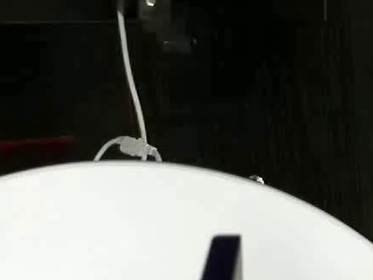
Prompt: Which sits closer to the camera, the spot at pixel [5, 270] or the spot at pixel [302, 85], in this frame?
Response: spot at pixel [5, 270]

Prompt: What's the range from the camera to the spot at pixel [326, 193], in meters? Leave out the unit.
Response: 1.15

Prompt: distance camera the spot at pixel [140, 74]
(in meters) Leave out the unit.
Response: 1.16

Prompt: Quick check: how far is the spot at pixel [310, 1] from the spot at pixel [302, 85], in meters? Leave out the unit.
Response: 0.15

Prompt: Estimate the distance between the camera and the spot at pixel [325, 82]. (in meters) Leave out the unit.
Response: 1.14

